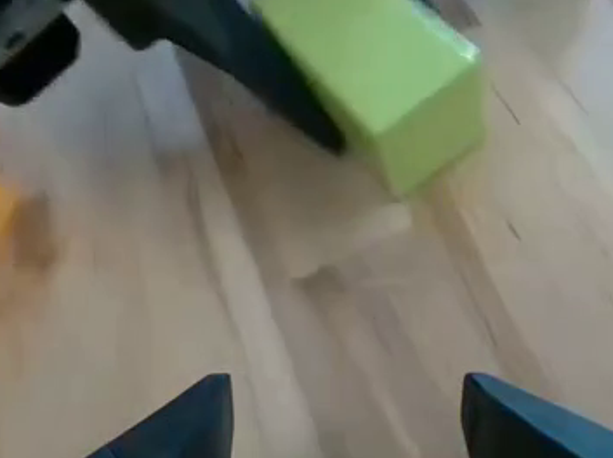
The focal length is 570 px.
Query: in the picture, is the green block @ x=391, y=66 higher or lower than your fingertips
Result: higher
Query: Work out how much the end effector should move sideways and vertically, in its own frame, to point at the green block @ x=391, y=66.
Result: right 1.0 cm; up 6.0 cm
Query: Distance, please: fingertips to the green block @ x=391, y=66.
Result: roughly 7.4 cm
